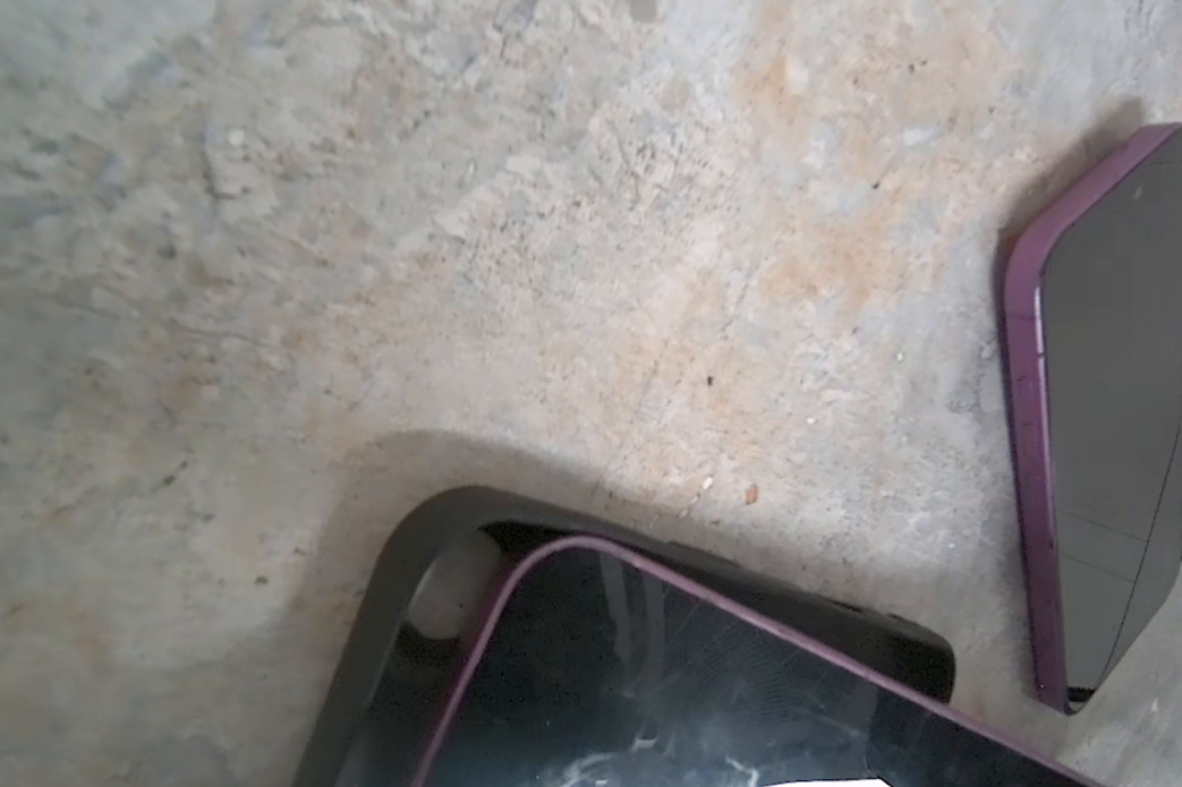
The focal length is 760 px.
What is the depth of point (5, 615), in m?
0.084
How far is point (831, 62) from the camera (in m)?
0.133
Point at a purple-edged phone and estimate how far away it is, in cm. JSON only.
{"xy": [1098, 270], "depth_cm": 17.4}
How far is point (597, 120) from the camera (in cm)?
11.1
